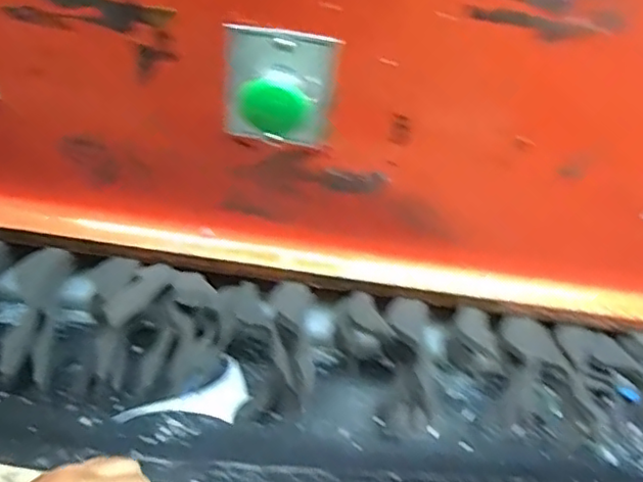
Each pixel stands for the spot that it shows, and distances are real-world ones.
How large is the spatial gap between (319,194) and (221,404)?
21.1 cm

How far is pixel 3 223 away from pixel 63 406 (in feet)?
0.519

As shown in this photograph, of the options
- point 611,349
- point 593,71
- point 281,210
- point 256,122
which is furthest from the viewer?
point 611,349

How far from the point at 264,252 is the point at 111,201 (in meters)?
0.131

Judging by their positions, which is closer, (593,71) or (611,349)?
(593,71)

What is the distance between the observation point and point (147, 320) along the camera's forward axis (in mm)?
594

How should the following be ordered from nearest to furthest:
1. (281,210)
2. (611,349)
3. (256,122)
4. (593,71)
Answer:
(593,71) < (256,122) < (281,210) < (611,349)

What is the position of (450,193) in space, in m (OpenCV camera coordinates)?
(0.091, -0.034, 0.456)

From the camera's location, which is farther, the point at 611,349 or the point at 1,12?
the point at 611,349

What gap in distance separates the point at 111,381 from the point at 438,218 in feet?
0.906

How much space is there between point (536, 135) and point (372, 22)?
13.0 cm

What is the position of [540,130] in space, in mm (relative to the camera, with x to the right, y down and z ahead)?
(135, -68, 397)

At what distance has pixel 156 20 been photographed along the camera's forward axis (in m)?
0.355

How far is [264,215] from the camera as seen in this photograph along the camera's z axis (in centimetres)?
51.0

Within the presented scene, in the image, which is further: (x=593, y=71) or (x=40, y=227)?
(x=40, y=227)

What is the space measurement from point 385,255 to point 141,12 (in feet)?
0.884

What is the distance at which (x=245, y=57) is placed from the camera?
1.217 feet

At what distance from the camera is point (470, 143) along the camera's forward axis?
0.415 m

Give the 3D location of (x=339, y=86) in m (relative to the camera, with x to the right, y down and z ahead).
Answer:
(0.011, -0.092, 0.382)

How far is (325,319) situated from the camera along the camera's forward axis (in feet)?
1.856

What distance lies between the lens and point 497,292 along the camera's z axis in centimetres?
53.3

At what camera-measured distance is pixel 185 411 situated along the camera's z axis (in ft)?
1.789

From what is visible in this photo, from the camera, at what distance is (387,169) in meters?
0.443
